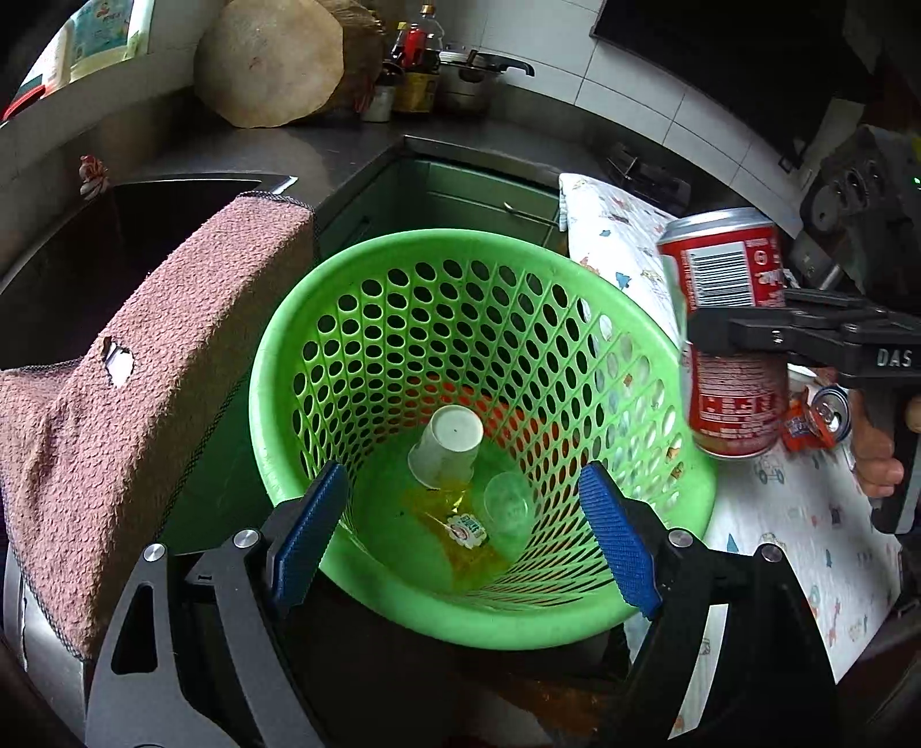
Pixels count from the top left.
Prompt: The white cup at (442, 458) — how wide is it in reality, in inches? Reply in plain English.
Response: The white cup at (442, 458) measures 2 inches across.

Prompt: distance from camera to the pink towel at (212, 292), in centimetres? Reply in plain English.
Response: The estimated depth of the pink towel at (212, 292) from the camera is 20 centimetres.

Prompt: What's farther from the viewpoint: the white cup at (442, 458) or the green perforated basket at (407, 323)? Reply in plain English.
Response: Looking at the white cup at (442, 458) and the green perforated basket at (407, 323), the one further back is the white cup.

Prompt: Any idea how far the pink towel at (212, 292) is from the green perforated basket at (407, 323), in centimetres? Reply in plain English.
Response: The distance separating the pink towel at (212, 292) and the green perforated basket at (407, 323) is roughly 16 centimetres.

